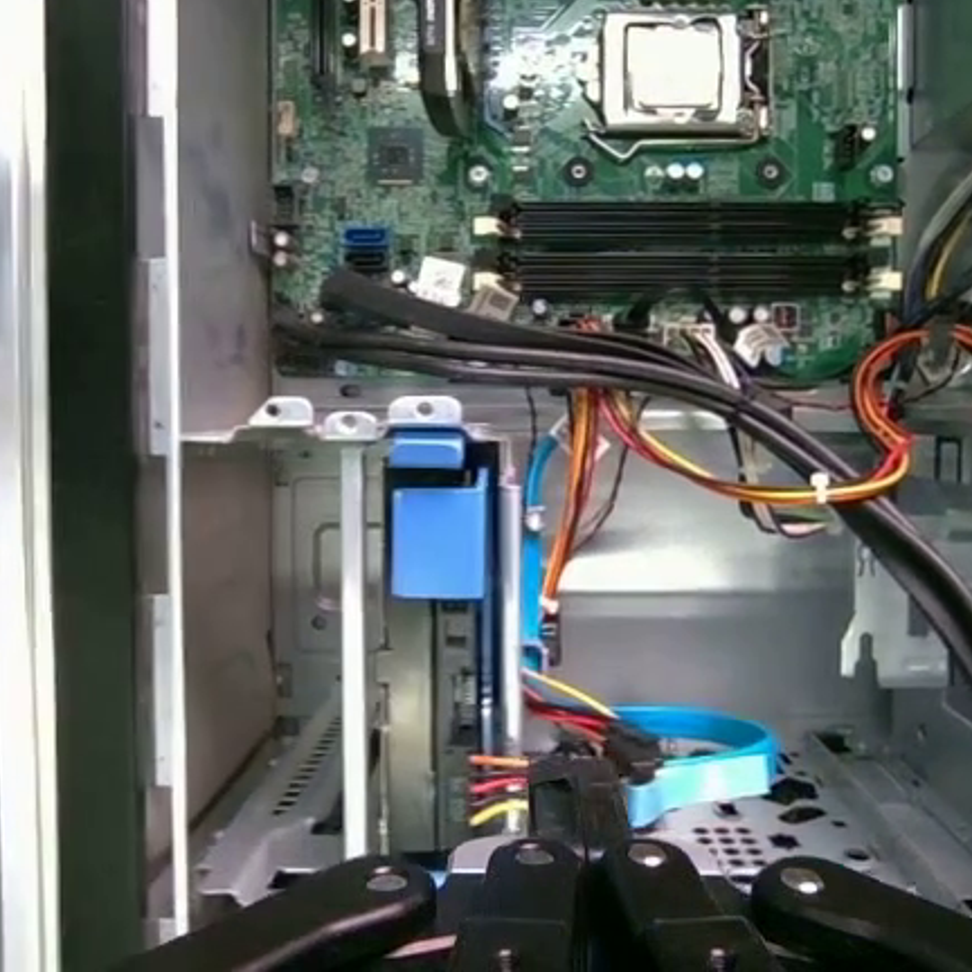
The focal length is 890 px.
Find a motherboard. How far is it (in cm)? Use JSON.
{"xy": [561, 106], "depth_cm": 34.7}
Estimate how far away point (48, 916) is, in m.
0.38
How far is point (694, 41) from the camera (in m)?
0.34
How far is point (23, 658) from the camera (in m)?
0.37
